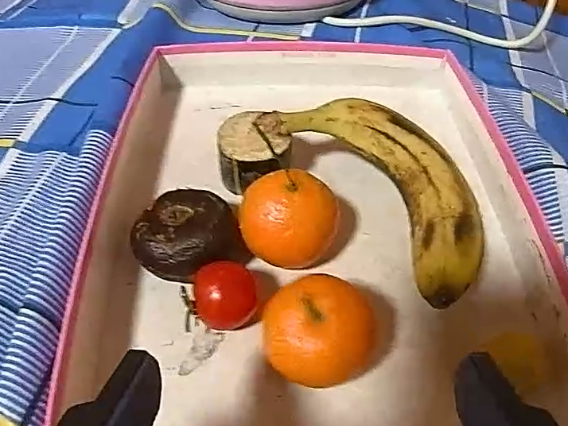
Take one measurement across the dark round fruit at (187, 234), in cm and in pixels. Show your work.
True size ≈ 4.4 cm
Endpoints: (133, 253), (236, 217)
Apparent size = sqrt((236 - 133)^2 + (253 - 217)^2) = 109 px
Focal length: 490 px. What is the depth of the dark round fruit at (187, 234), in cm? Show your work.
Distance = focal length * true size / apparent size = 490 * 4.4 / 109 = 19.8 cm
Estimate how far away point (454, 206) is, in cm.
19.5
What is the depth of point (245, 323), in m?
0.186
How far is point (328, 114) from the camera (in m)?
0.227
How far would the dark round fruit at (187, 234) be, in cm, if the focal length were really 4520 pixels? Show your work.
Distance = focal length * true size / apparent size = 4520 * 4.4 / 109 = 182.5 cm
